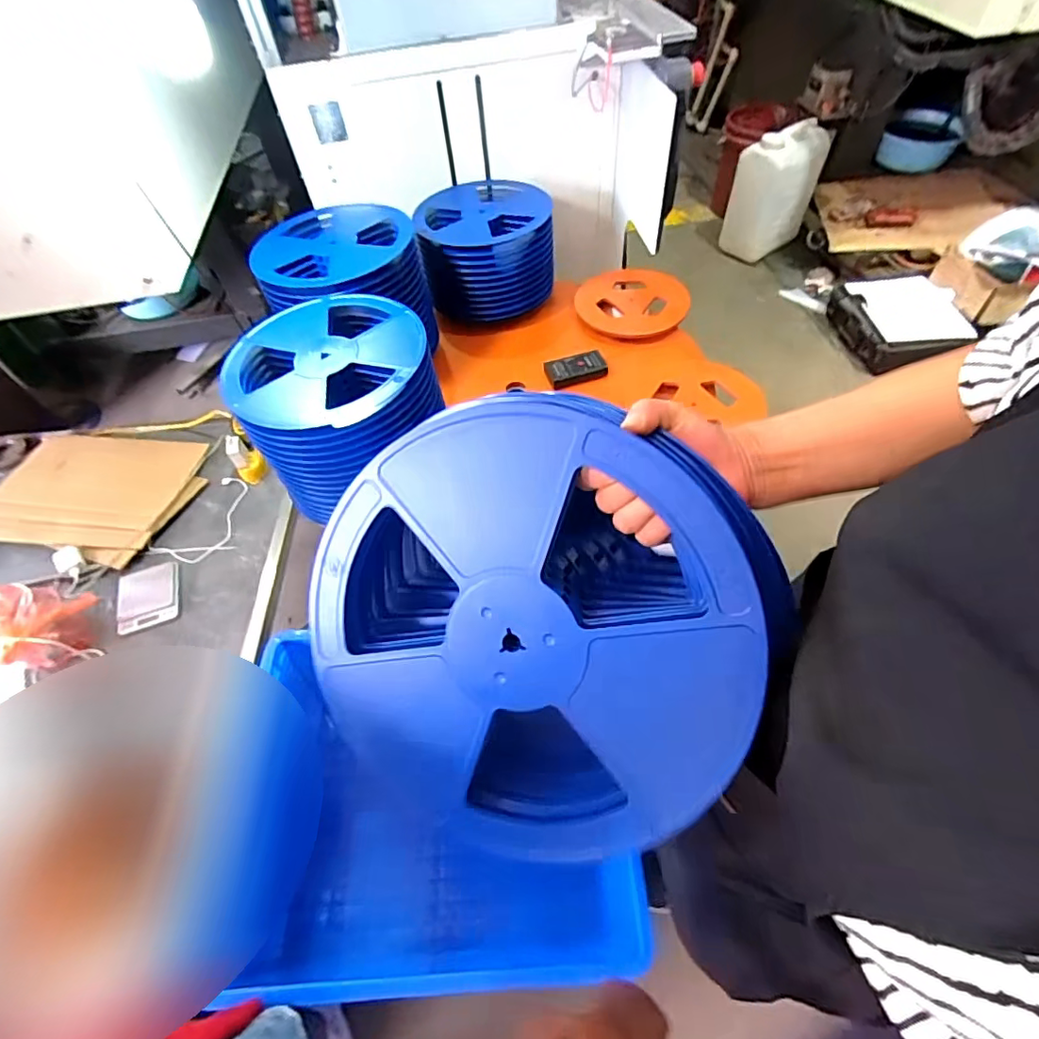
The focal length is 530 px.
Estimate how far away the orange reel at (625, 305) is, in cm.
130.2
